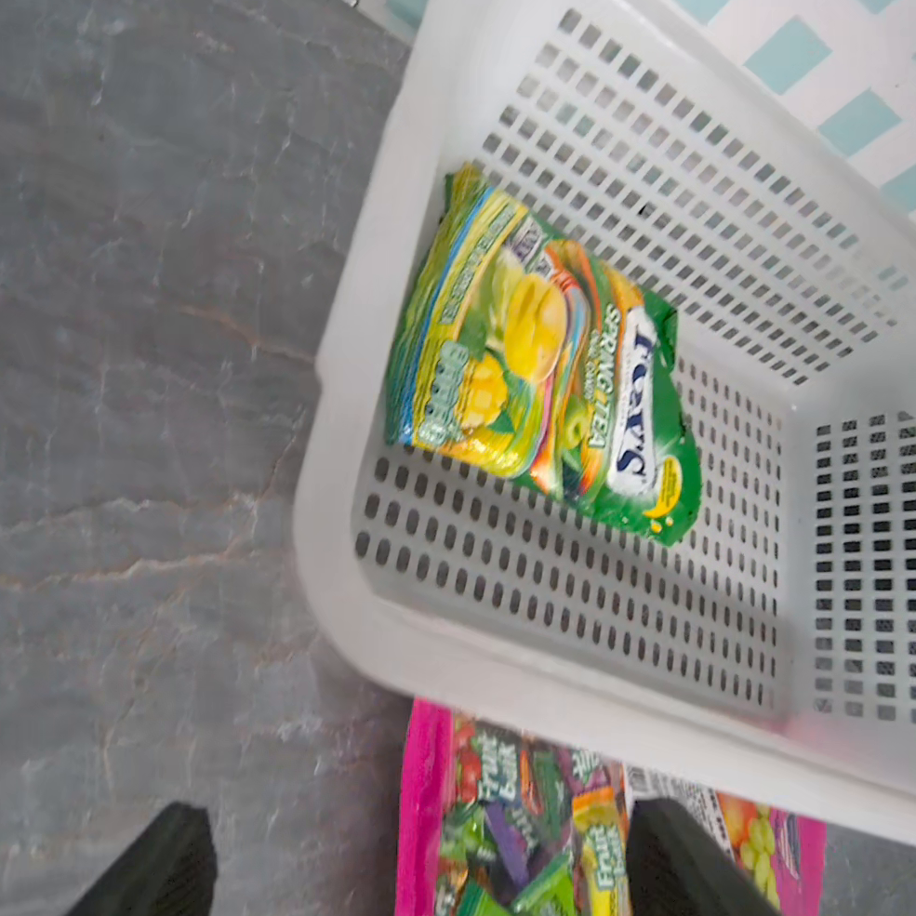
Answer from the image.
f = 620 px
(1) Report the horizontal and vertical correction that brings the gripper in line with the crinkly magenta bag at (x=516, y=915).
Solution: right 3.6 centimetres; down 13.4 centimetres
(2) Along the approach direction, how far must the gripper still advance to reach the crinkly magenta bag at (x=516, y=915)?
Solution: 6.9 centimetres
